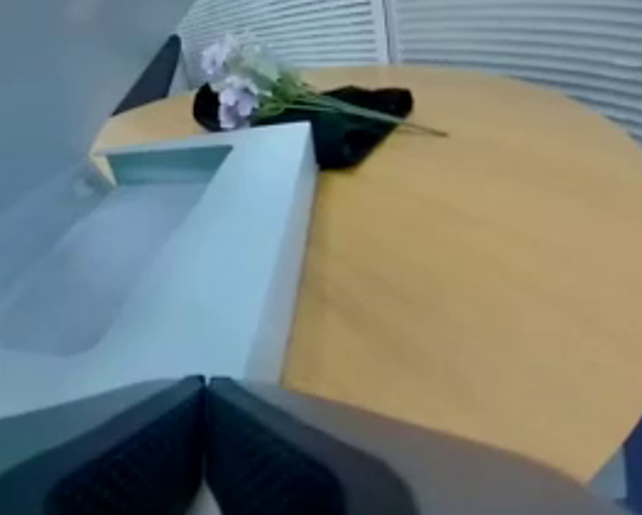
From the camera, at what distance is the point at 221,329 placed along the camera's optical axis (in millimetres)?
143

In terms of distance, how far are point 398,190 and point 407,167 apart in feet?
0.149

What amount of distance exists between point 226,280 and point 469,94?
1.796 ft

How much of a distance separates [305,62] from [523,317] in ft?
3.326

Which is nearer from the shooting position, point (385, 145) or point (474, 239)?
point (474, 239)

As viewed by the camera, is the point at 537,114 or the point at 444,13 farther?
the point at 444,13

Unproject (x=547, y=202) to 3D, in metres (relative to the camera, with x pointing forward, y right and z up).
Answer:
(0.297, 0.188, 0.039)

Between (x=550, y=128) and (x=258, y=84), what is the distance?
1.176 ft

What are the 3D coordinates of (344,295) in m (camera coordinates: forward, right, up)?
(0.235, 0.015, -0.023)

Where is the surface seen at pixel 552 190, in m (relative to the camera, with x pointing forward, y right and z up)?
(0.311, 0.204, 0.051)

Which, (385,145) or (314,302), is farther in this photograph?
(385,145)

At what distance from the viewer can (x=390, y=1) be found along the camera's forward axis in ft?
2.423

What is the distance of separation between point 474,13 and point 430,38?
0.382ft

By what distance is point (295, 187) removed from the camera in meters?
0.226

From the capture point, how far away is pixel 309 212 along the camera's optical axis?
29.5cm

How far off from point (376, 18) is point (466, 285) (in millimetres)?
779

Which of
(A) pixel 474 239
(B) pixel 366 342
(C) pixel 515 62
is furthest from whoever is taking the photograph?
(C) pixel 515 62

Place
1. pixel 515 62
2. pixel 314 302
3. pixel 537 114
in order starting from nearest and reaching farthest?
pixel 314 302 → pixel 537 114 → pixel 515 62

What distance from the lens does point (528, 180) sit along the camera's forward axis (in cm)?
32.6

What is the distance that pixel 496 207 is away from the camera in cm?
29.8

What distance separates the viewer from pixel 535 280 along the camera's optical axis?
0.231 metres

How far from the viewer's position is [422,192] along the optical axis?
32.6 centimetres

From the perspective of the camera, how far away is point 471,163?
1.186 feet
